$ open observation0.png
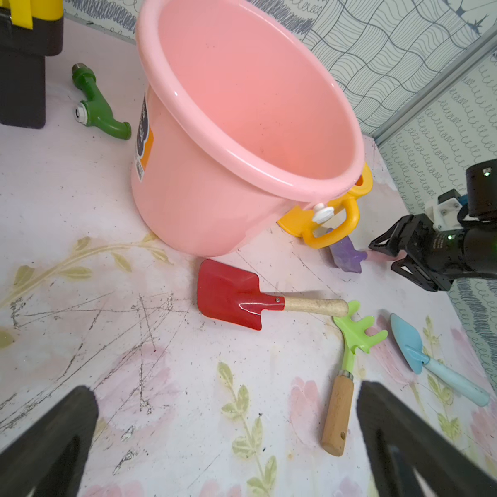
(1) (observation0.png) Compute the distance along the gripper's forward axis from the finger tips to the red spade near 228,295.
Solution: 8.2 inches
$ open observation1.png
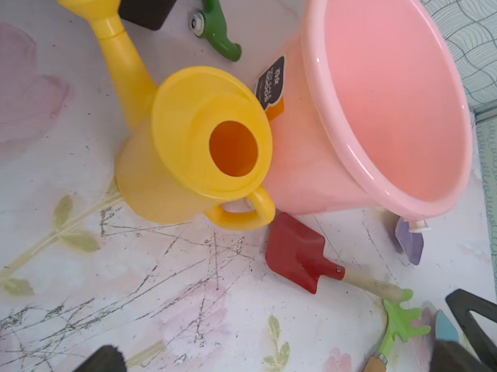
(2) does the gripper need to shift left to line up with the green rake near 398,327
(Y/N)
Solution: N
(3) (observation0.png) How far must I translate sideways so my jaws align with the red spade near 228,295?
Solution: 0.1 inches to the right
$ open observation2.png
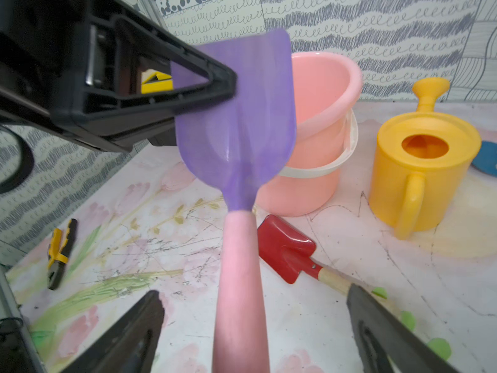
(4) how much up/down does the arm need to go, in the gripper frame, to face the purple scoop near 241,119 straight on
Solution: 2.4 inches up
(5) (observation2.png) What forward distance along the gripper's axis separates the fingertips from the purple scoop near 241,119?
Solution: 2.7 inches
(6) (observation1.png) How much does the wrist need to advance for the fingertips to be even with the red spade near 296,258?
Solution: 9.6 inches
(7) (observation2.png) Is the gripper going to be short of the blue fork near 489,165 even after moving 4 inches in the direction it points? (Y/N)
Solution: Y
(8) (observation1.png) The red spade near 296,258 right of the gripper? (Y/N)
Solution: Y
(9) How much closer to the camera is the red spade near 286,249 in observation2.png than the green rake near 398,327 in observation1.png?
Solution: 5.6 inches
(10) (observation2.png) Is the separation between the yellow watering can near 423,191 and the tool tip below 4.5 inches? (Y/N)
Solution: N
